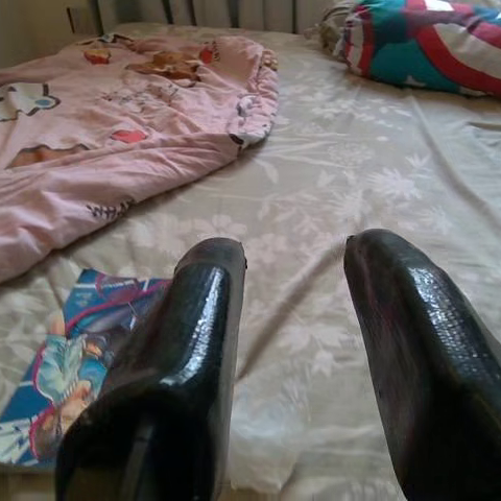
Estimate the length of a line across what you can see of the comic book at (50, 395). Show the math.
True size: about 20.9 cm
Endpoints: (4, 469), (124, 278)
Size in pixels = sqrt((124 - 4)^2 + (469 - 278)^2) = 226 px
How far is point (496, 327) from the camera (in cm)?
46.0
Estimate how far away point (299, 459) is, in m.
0.342
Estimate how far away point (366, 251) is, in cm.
9.0
